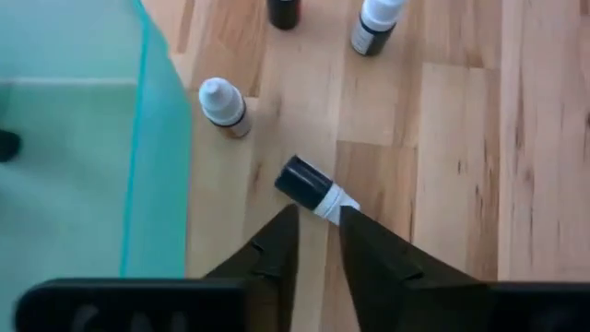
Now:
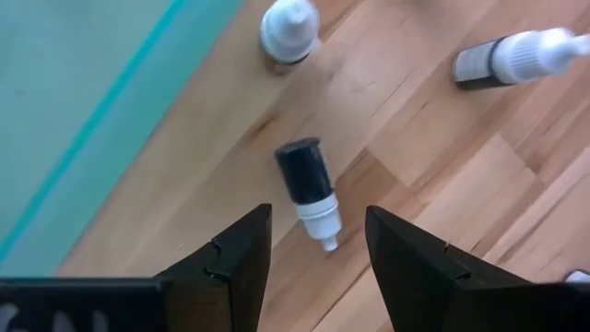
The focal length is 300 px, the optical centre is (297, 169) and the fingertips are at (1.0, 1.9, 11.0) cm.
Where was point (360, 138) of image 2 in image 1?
[329, 136]
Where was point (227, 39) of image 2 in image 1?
[194, 138]
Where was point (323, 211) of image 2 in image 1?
[333, 200]
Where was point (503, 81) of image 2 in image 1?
[384, 29]
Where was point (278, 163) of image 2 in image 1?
[280, 189]
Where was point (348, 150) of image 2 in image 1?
[327, 149]
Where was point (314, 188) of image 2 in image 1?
[314, 194]
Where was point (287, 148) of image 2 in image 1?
[279, 176]
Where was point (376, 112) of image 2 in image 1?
[327, 112]
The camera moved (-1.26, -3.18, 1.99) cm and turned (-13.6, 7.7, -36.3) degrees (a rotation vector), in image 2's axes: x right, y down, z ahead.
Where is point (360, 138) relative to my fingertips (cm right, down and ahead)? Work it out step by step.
Same point in image 1: (329, 136)
Lens distortion: small
Corrected for the turn = (329, 136) rotated by (13.6, -7.7, 36.3) degrees = (328, 80)
Parallax in y = 80 - 138 = -58 px
Pixels from centre = 80 - 169 = -89 px
Depth = (focal length · move down - pixels from centre · move ahead) / parallax = (300 · (-3.18) - (-89) · 1.99) / (-58) = (-954 - (-177.11)) / (-58) = -776.89 / (-58) = 13.4 cm
Right of the camera = (x - centre x) · depth / focal length = (360 - 297) · 13.4 / 300 = 2.8 cm
Down from the camera = (y - centre y) · depth / focal length = (138 - 169) · 13.4 / 300 = -1.4 cm
Offset = (right, down, depth) - fingertips = (2.8, -1.4, 13.4) - (1.0, 1.9, 11.0) = (1.8, -3.3, 2.4) cm
If I closed now, would that point be between the fingertips? no
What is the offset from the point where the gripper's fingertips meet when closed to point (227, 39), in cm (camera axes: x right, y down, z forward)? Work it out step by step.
Same point in image 1: (194, 138)
Lens distortion: small
Corrected for the turn = (194, 138) rotated by (13.6, -7.7, 36.3) degrees = (207, -14)
Parallax in y = -14 - 39 = -53 px
Pixels from centre = -14 - 169 = -183 px
Depth = (focal length · move down - pixels from centre · move ahead) / parallax = (300 · (-3.18) - (-183) · 1.99) / (-53) = (-954 - (-364.17)) / (-53) = -589.83 / (-53) = 11.1 cm
Right of the camera = (x - centre x) · depth / focal length = (227 - 297) · 11.1 / 300 = -2.6 cm
Down from the camera = (y - centre y) · depth / focal length = (39 - 169) · 11.1 / 300 = -4.8 cm
Offset = (right, down, depth) - fingertips = (-2.6, -4.8, 11.1) - (1.0, 1.9, 11.0) = (-3.6, -6.7, 0.1) cm
If I closed now, would that point be between the fingertips? no
